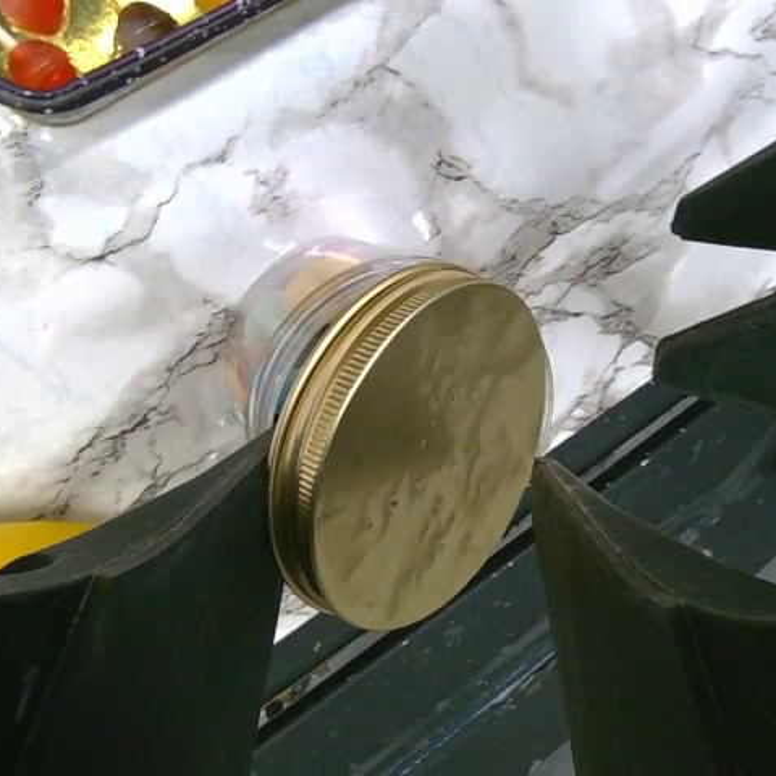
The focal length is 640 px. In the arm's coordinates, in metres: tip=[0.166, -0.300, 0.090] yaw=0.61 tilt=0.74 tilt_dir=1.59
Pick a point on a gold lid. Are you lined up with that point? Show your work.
Gold lid: pixel (413, 421)
Spot straight below the gripper: (405, 475)
Offset right in the image ≈ -0.002 m
Offset up in the image ≈ 0.017 m
Image right, in the arm's axes = (cos(yaw), sin(yaw)) = (cos(0.61), sin(0.61)) = (0.820, 0.573)
Image up, in the arm's axes = (-sin(yaw), cos(yaw)) = (-0.573, 0.820)
Move = offset right × image right + offset up × image up = -0.002 × (0.820, 0.573) + 0.017 × (-0.573, 0.820) = (-0.011, 0.013) m
Goal = tip + move = (0.166, -0.300) + (-0.011, 0.013) = (0.155, -0.287) m
Length of the move = √((-0.011)² + 0.013²) = 0.017 m
Lined up (within 0.02 m)? 0.017 < 0.02, so yes
